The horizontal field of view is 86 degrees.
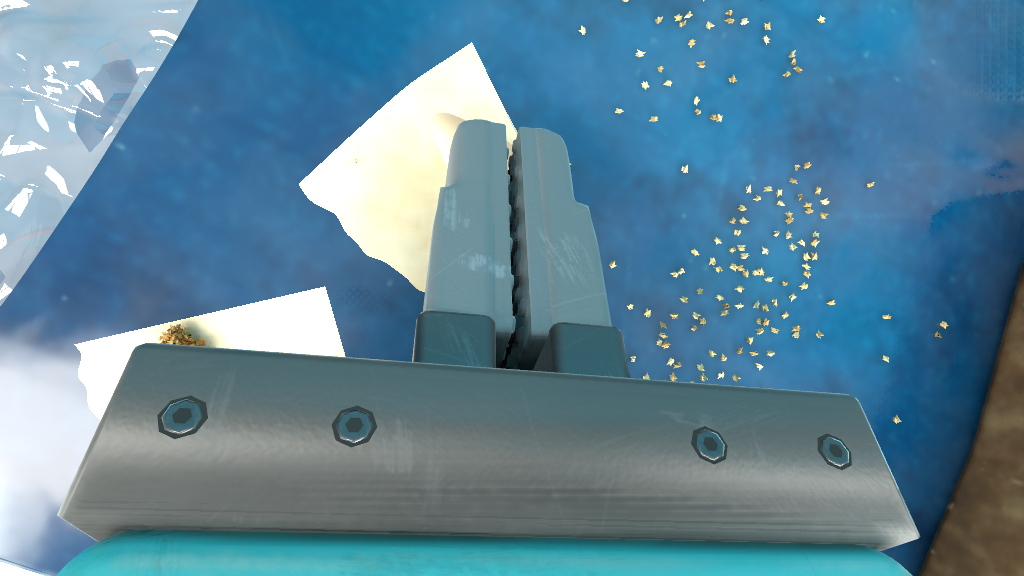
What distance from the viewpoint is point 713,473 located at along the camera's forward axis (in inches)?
2.62

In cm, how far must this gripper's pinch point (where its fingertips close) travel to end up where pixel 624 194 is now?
4.7

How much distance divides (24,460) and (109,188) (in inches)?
2.79

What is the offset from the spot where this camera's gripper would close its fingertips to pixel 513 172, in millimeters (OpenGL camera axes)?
(4, 1, 18)

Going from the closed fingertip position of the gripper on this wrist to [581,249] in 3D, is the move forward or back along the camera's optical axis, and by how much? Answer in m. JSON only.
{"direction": "back", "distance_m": 0.035}

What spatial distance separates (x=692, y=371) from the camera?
166 millimetres

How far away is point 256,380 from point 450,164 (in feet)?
0.193

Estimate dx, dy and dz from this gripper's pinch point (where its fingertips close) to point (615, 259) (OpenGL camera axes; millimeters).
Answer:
(34, -15, -31)

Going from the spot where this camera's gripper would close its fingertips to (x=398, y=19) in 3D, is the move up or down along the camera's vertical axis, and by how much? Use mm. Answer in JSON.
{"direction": "up", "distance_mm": 49}

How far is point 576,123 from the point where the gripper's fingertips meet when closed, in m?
0.042

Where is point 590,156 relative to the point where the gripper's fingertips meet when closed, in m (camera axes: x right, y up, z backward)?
(0.026, 0.015, -0.028)

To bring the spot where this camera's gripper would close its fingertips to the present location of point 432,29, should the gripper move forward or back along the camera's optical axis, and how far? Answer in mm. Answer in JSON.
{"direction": "forward", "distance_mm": 19}

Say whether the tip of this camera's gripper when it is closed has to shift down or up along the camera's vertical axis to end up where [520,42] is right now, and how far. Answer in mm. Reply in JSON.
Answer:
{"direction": "up", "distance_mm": 45}

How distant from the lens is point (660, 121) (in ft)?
0.526

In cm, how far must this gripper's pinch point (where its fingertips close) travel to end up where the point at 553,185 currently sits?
2.8

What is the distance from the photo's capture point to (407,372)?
0.067 m

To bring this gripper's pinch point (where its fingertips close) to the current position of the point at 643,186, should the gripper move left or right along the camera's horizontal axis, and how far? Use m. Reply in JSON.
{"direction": "right", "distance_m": 0.042}

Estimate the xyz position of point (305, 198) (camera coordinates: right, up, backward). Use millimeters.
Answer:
(-54, 24, -145)

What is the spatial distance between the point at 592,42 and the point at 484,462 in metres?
0.132

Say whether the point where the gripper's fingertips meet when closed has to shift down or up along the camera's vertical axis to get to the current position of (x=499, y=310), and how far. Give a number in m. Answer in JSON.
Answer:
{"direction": "down", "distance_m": 0.026}
